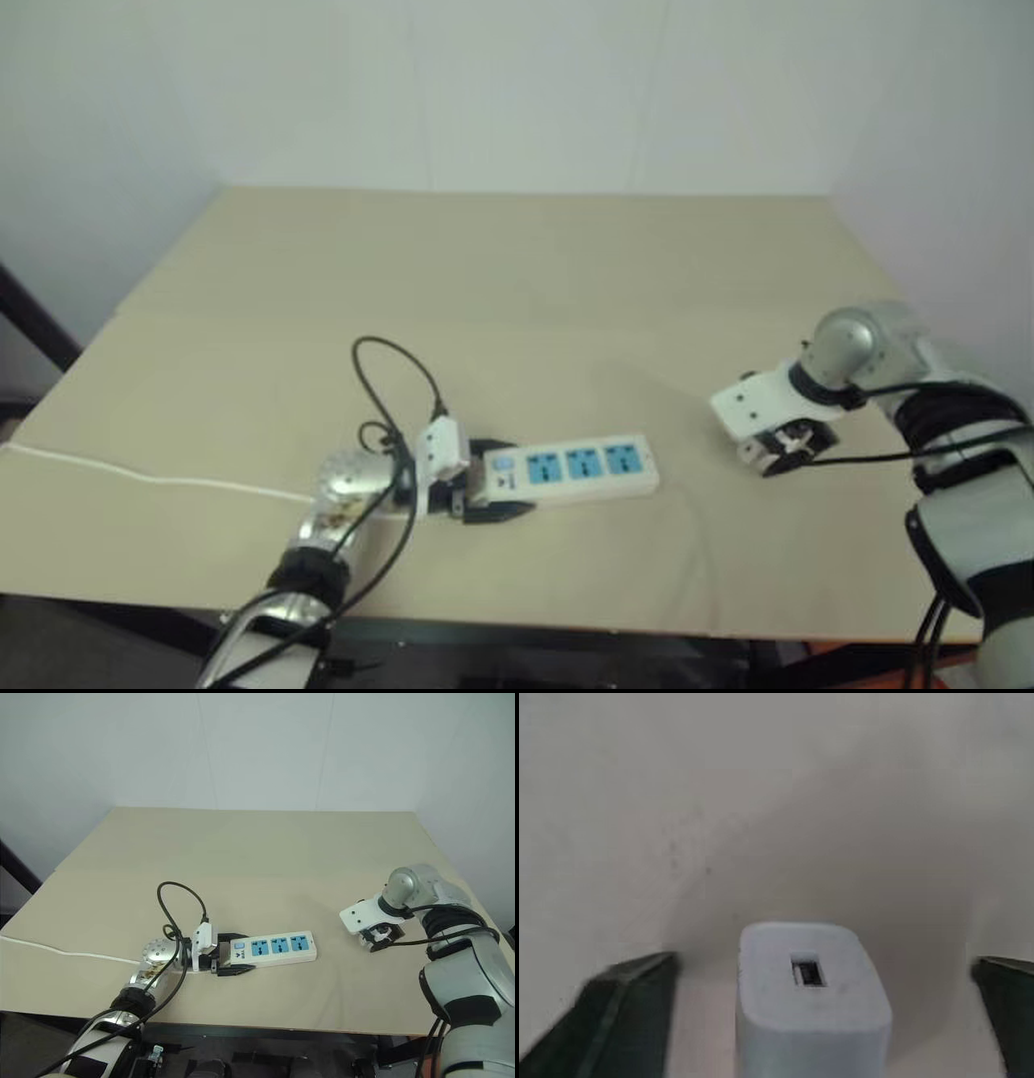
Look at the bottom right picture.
Prompt: How far is the tan tabletop at (563, 758) located from the small white boxy charger at (808, 1029) in cm?
Response: Approximately 6.4cm

Prompt: What's the distance to the small white boxy charger at (808, 1029) from the camera position in cm?
Response: Approximately 7.6cm

Prompt: Need depth of the tan tabletop at (563, 758) from the camera. (in cm)
Response: Approximately 9.7cm

